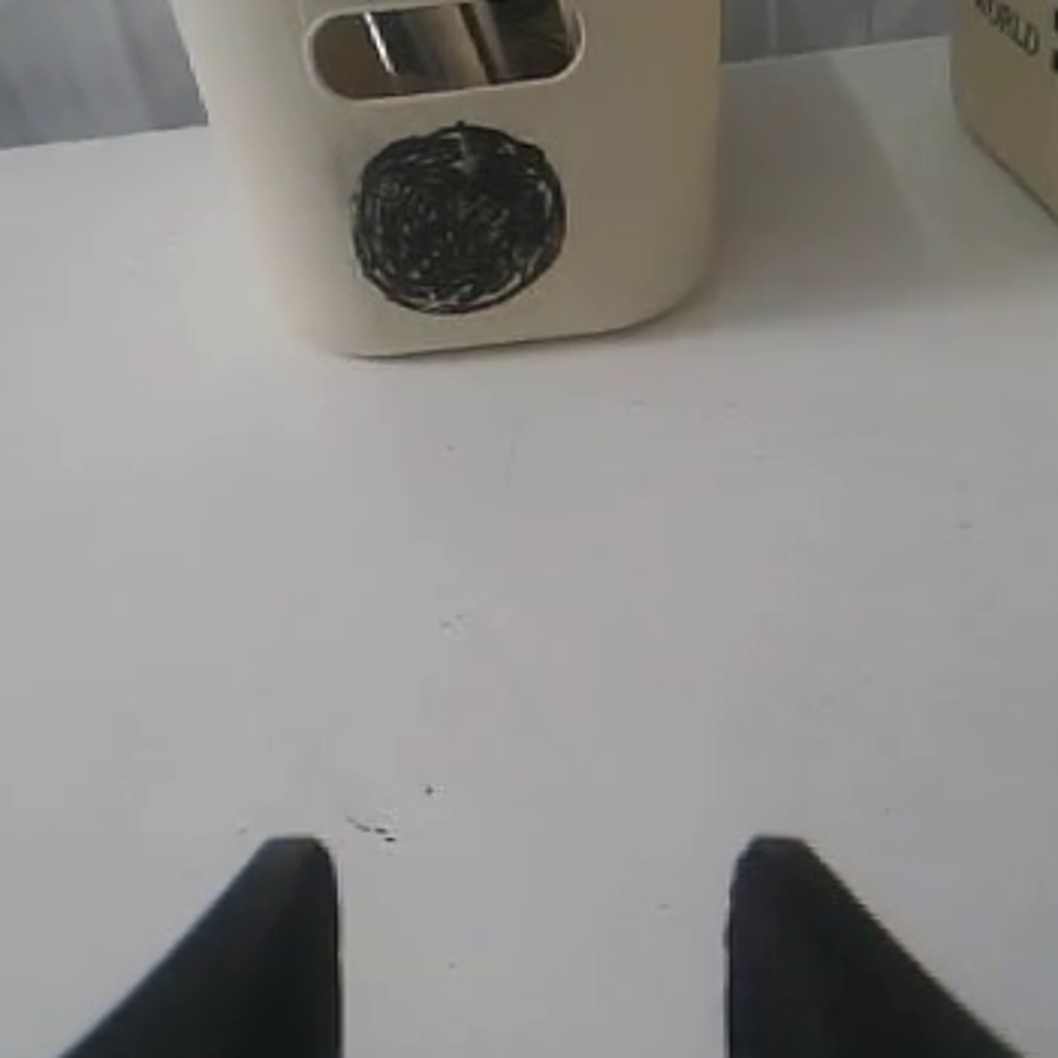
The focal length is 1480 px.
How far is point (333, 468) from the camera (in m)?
0.46
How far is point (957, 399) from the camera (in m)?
0.45
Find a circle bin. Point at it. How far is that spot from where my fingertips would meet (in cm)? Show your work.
Where the fingertips would meet: at (535, 943), depth ≈ 12.0 cm
Circle bin: at (468, 206), depth ≈ 45.7 cm
Forward = object depth - fingertip depth = 45.7 - 12.0 = 33.7 cm
Right of the fingertips ≈ -1.6 cm
Down from the fingertips ≈ -13.7 cm
Distance = sqrt(forward^2 + right^2 + down^2) = sqrt(33.7^2 + (-1.6)^2 + (-13.7)^2) = 36.4 cm
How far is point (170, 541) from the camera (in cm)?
43.5
